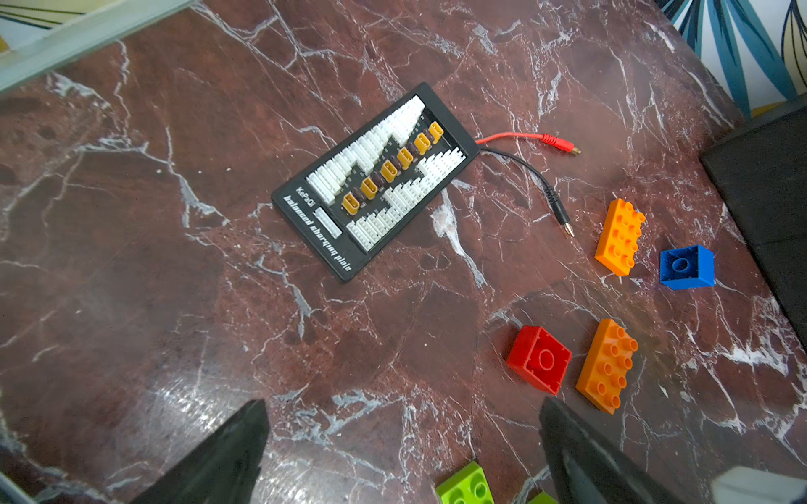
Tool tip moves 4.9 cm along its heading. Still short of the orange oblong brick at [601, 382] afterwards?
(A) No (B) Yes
(B) Yes

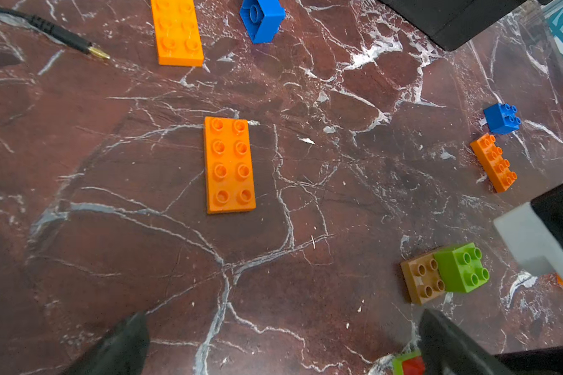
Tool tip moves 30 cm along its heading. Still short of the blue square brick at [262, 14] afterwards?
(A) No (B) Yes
(A) No

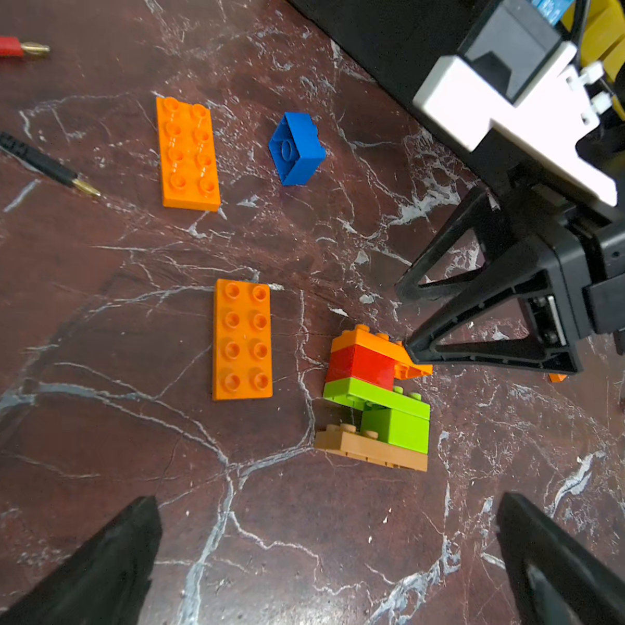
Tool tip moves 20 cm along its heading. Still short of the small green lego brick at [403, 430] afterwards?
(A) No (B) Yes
(A) No

